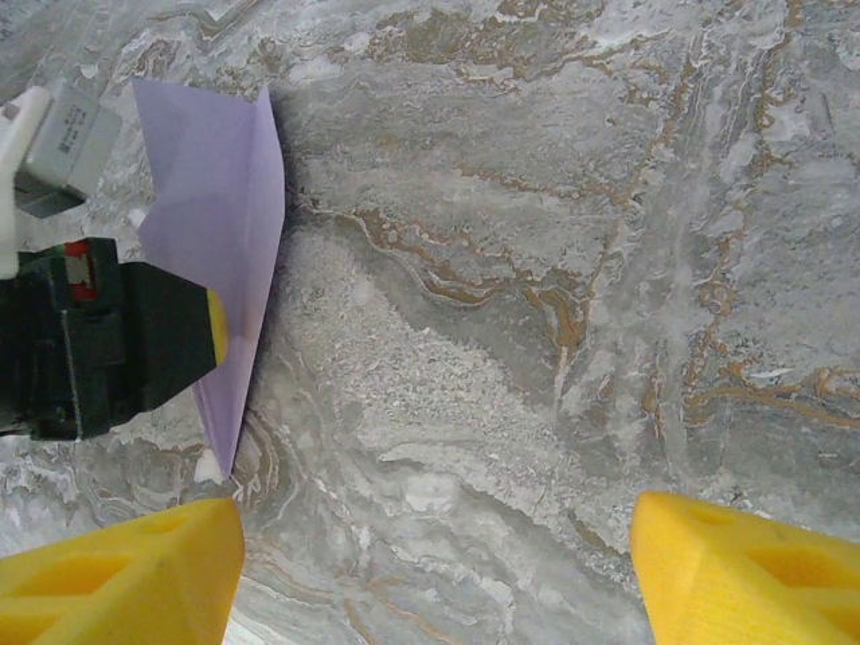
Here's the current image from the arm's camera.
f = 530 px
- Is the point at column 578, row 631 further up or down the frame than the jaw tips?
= Down.
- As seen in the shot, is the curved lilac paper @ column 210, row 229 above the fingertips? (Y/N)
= Y.
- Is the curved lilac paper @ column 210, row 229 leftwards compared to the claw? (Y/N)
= Y.
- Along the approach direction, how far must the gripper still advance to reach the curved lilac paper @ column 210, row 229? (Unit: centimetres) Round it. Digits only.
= 21
